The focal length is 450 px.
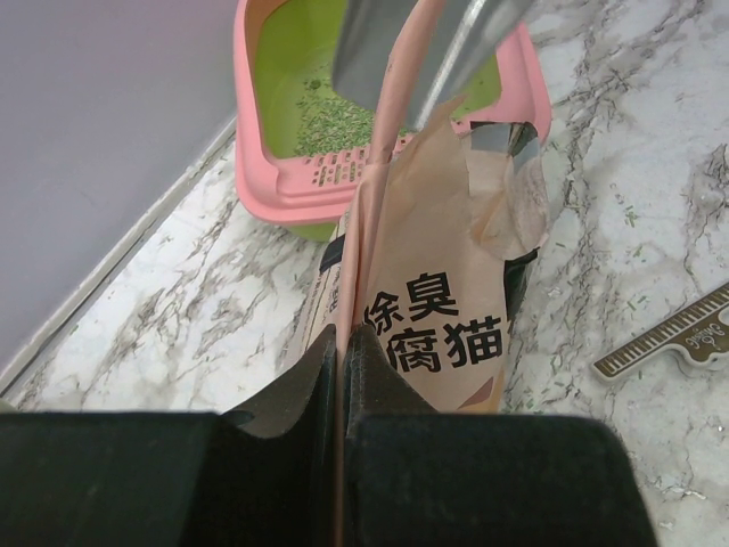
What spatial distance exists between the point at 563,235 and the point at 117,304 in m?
0.46

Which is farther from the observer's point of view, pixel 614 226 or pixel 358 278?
pixel 614 226

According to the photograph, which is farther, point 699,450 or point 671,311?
point 671,311

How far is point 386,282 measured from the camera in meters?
0.20

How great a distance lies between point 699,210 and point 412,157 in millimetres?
327

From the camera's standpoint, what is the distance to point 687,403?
30.9 cm

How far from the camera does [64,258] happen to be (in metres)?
0.50

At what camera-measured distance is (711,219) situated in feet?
1.20

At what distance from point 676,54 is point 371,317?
47.1 centimetres

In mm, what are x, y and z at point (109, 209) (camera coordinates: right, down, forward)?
(-303, -82, 518)

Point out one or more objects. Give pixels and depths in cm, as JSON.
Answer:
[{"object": "scoop", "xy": [359, 57], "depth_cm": 21.0}]

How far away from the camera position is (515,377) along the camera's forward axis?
0.35m

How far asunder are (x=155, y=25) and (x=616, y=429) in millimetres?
580

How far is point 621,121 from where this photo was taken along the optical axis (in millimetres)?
432

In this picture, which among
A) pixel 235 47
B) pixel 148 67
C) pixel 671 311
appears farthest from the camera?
pixel 148 67

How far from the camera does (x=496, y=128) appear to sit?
245 millimetres

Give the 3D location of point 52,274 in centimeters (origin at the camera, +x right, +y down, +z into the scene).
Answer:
(-35.4, -0.6, 49.6)

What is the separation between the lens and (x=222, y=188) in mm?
534
